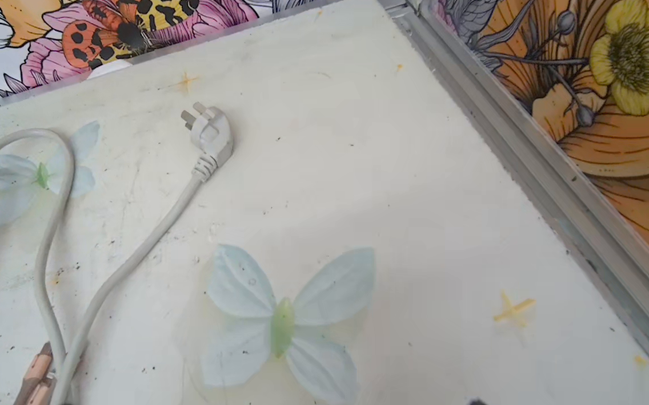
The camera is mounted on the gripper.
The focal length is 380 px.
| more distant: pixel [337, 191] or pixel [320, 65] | pixel [320, 65] |
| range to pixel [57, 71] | 38.9 cm |
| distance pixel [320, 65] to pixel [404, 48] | 7.4 cm |
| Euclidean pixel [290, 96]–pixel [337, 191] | 10.3 cm |
